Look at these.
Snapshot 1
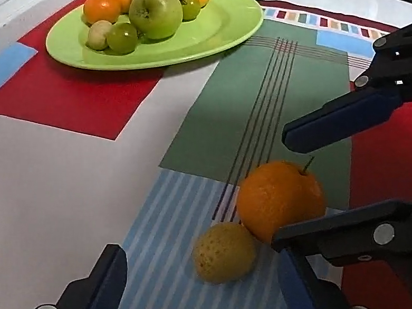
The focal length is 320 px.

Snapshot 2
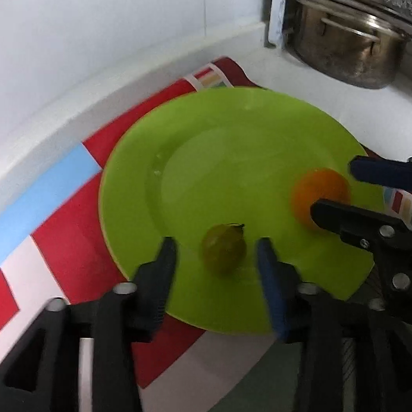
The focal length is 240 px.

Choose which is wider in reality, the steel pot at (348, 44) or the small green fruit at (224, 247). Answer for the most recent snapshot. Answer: steel pot
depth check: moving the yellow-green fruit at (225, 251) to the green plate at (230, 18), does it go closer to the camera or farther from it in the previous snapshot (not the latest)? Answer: farther
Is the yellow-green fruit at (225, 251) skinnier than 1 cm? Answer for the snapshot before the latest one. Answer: No.
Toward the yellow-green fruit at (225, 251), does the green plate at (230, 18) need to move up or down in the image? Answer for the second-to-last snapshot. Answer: down
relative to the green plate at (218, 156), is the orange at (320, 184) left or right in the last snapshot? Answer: right
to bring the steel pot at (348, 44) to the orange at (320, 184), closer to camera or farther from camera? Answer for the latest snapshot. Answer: closer
